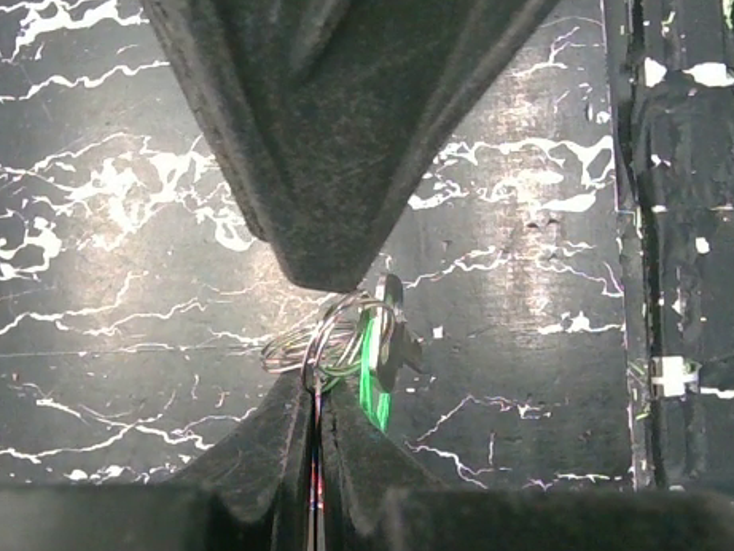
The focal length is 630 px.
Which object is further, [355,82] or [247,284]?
[247,284]

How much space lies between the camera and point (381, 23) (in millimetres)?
74

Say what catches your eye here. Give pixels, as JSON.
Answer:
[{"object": "keyring", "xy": [331, 333]}]

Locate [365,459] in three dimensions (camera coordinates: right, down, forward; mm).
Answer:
(0, 26, 89)

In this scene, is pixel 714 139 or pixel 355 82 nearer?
pixel 355 82

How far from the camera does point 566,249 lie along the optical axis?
13.29 inches

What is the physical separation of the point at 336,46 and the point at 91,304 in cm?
31.2

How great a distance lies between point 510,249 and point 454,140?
0.07 m

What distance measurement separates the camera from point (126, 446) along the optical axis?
338 mm

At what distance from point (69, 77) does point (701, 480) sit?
410 millimetres

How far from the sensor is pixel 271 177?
0.263 feet

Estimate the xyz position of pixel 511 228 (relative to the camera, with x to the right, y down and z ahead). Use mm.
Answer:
(76, -25, 339)

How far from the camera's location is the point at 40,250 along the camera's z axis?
0.34 metres

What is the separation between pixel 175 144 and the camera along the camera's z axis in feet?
1.14

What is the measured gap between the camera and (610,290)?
33.6 cm

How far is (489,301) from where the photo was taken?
337 millimetres

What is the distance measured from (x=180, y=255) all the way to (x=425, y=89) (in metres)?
0.28

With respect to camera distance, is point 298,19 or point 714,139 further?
point 714,139
